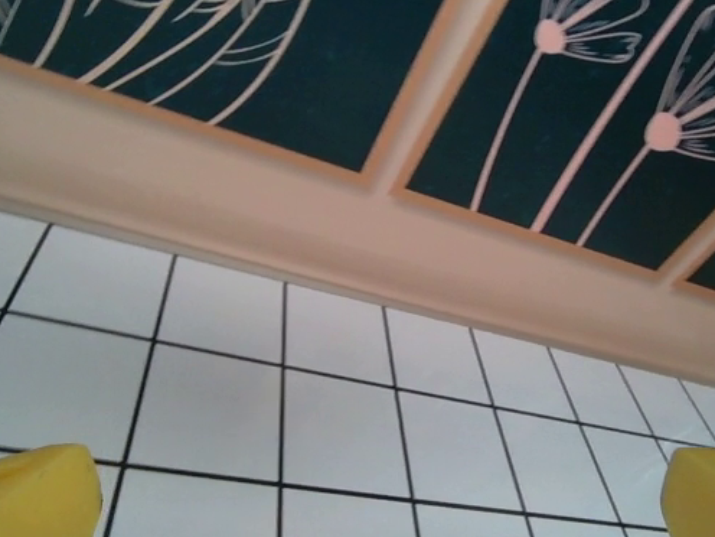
<question>How far is the spot at pixel 412,508 from the back wall at 348,227?
(1) 25.2 cm
(2) 49.8 cm</question>
<answer>1</answer>
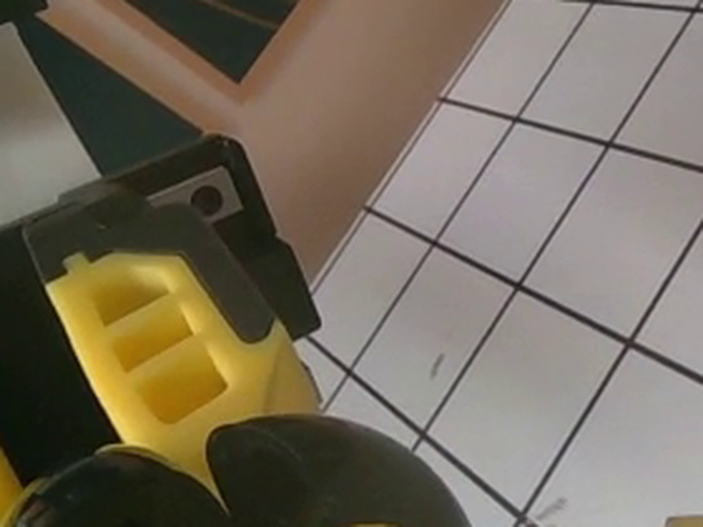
<question>How far is the spot at pixel 430,269 from the spot at pixel 563,473?
(1) 11.8 cm
(2) 20.3 cm
(3) 35.0 cm</question>
<answer>2</answer>
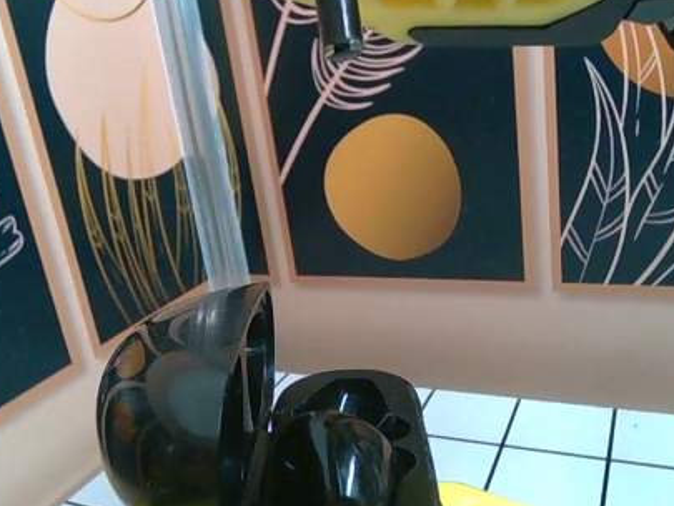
<question>How far is the spot at pixel 406,485 from the spot at pixel 147,50?
(1) 82.7 cm
(2) 149.9 cm
(3) 271.7 cm
(4) 492.5 cm</question>
<answer>1</answer>
